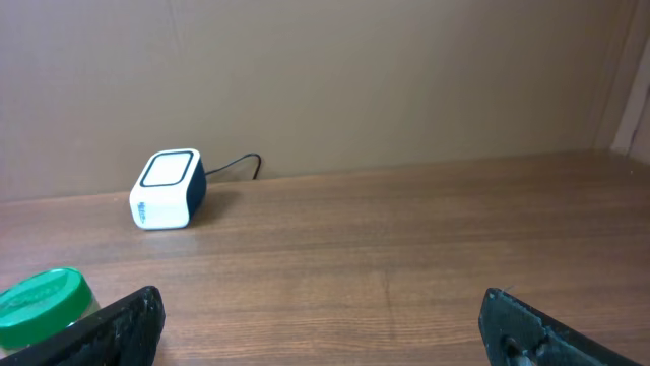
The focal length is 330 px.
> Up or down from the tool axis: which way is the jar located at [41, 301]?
Down
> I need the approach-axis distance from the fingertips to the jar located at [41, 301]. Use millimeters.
About 120mm
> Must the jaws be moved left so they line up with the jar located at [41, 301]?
Yes
